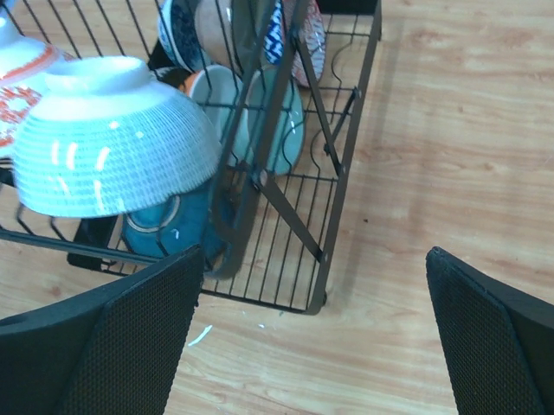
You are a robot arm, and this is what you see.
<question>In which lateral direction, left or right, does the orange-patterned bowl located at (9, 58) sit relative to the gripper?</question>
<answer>left</answer>
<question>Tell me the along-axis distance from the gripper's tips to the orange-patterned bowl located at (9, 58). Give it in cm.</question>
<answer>13.5</answer>
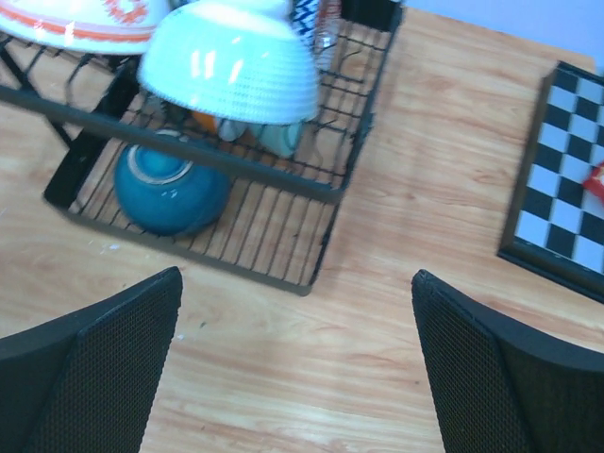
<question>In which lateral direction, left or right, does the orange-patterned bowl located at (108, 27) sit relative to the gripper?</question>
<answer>left</answer>
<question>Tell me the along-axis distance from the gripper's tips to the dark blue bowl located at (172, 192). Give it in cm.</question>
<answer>19.4</answer>
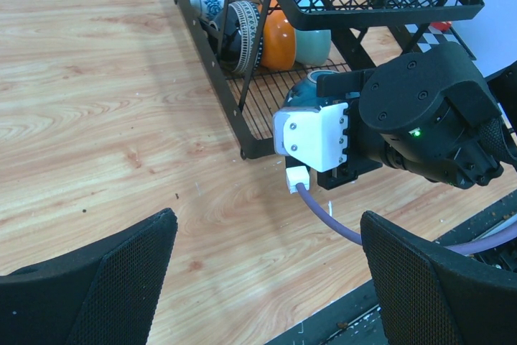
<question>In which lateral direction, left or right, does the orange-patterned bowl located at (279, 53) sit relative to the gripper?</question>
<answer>right</answer>
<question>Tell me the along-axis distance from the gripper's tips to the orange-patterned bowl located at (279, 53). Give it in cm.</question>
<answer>38.5</answer>
